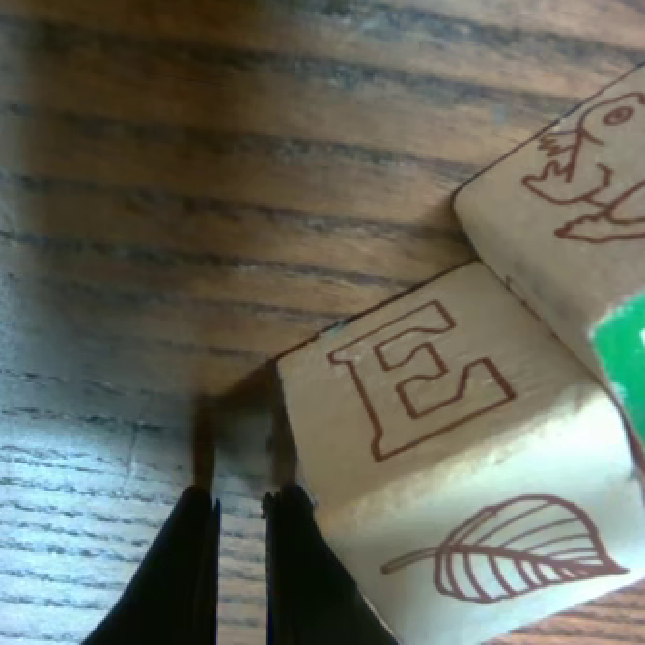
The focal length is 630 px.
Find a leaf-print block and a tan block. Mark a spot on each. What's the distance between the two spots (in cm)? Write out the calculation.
Leaf-print block: at (528, 547), depth ≈ 6.6 cm
Tan block: at (458, 425), depth ≈ 6.4 cm
Offset across the image ≈ 1.5 cm
Depth offset = 6.6 − 6.4 = 0.2 cm
Distance = √(offset across the image² + depth offset²) = √(1.5² + 0.2²) = 1.5 cm
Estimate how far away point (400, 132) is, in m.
0.074
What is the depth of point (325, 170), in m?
0.075
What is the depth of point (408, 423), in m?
0.068
